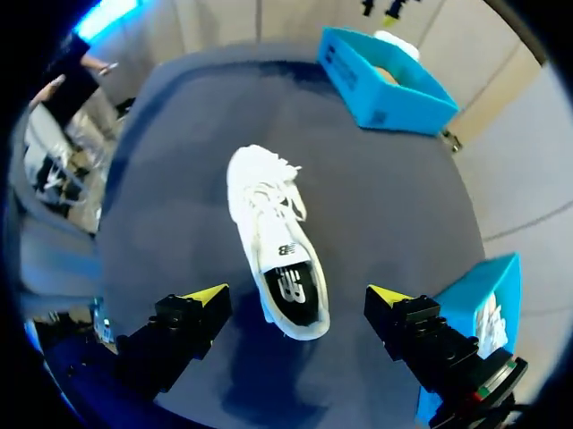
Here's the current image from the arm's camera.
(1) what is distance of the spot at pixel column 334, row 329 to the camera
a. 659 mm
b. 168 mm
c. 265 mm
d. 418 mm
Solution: c. 265 mm
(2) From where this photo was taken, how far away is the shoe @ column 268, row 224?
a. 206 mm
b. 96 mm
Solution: a. 206 mm
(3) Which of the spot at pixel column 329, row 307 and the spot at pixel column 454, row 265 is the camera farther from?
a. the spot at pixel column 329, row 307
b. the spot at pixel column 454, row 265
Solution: b. the spot at pixel column 454, row 265
